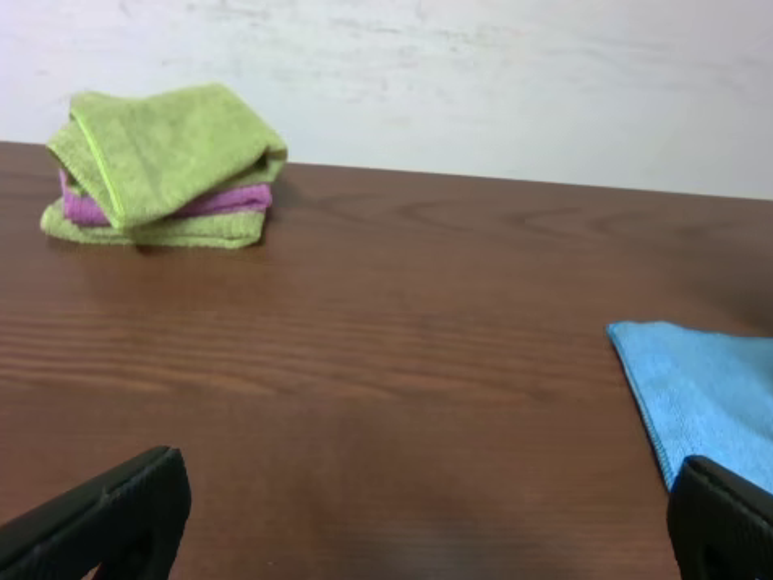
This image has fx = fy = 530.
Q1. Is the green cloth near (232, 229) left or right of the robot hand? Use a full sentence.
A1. For alignment with the green cloth near (232, 229), the direction of travel is left.

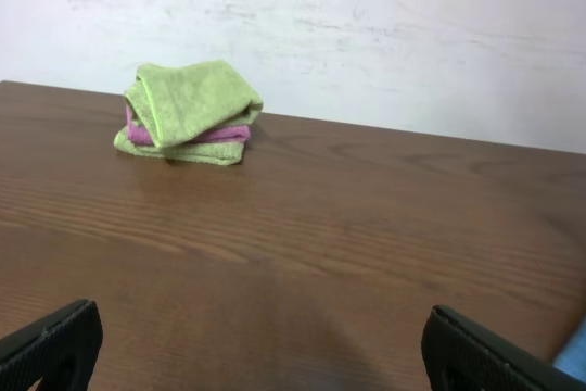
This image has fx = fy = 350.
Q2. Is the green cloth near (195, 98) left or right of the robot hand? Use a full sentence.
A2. For alignment with the green cloth near (195, 98), the direction of travel is left.

